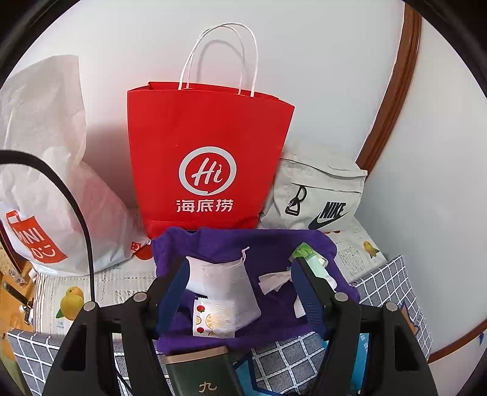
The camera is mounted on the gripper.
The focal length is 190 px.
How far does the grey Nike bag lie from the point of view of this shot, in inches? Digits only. 15.0
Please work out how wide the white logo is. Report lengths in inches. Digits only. 3.4
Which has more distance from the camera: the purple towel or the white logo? purple towel
